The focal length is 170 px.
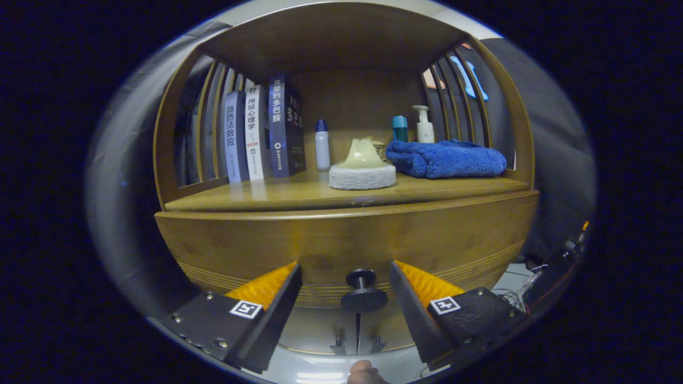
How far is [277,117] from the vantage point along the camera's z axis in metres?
0.292

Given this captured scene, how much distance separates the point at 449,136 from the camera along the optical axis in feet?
1.175

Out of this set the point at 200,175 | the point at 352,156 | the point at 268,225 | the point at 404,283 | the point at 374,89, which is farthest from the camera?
the point at 374,89

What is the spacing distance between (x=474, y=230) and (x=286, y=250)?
0.183 metres

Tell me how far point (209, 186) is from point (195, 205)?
0.471ft

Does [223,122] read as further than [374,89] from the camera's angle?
No

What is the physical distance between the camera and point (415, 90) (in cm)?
40.9

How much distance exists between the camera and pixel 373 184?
0.167m

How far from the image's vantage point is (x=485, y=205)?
0.134 meters

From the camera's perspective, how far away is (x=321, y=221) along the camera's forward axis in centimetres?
13.1

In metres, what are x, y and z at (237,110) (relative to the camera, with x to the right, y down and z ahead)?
(-0.231, -0.218, 0.275)

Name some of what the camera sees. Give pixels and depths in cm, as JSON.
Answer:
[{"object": "drawer", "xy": [347, 242], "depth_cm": 13.7}]

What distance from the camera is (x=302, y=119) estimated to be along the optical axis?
43.7cm

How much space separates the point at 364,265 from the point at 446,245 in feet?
0.272

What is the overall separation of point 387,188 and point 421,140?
1.012 ft

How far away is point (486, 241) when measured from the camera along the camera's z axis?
147 mm

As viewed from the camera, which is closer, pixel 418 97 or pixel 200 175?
pixel 200 175

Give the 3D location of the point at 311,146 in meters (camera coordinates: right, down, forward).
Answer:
(-0.093, -0.168, 0.460)
